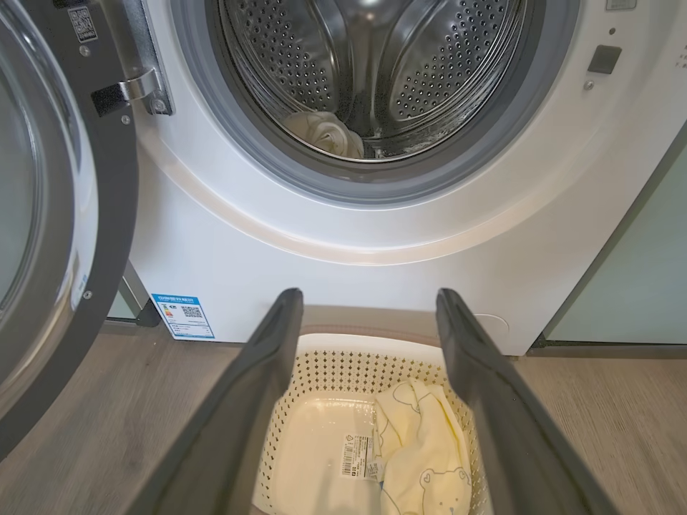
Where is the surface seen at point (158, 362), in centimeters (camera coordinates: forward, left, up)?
(61.3, 30.9, -17.6)

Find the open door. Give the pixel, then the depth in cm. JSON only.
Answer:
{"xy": [9, 237], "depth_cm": 24.4}

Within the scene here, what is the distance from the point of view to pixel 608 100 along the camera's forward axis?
291mm

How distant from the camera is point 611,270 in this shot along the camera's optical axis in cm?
42.2

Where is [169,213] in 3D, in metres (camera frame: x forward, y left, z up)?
(0.413, 0.196, 0.050)

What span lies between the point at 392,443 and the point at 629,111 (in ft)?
1.469

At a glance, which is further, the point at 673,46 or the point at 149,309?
the point at 149,309

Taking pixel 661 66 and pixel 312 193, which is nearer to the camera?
pixel 661 66

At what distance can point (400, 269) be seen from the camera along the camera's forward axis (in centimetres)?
44.7

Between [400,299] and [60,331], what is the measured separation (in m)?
0.369

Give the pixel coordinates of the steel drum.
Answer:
[373, 71]

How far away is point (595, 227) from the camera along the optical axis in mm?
375

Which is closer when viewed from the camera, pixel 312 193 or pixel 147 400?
pixel 312 193

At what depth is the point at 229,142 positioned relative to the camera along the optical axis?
0.361m

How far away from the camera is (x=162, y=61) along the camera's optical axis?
310 mm

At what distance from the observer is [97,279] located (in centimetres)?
31.0

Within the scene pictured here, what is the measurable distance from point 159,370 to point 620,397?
30.68 inches

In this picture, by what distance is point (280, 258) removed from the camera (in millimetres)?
449

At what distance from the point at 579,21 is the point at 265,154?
306 mm
